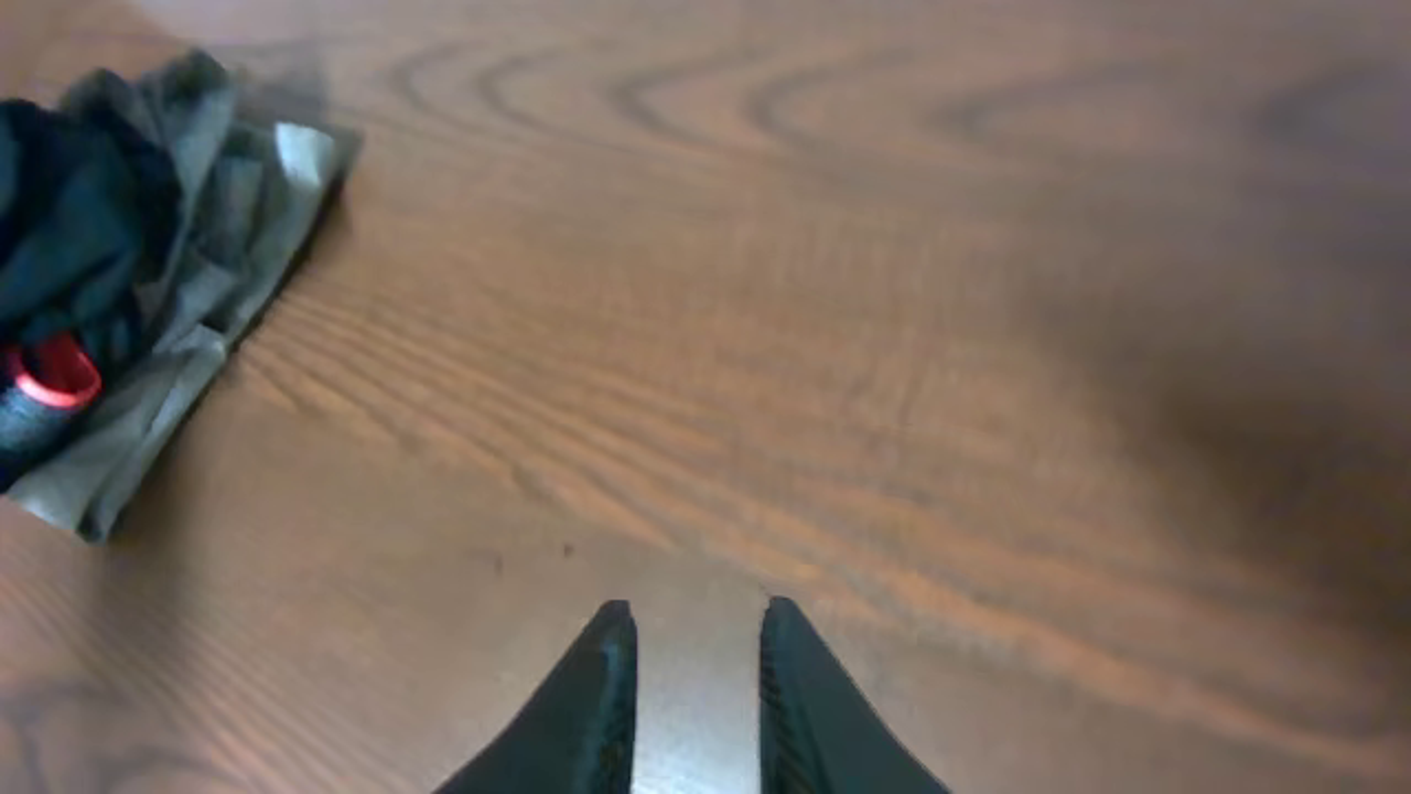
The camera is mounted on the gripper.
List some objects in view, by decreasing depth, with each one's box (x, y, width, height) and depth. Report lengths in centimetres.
gray cloth: [9, 53, 346, 490]; 48.8 cm
black cloth: [0, 99, 181, 280]; 36.9 cm

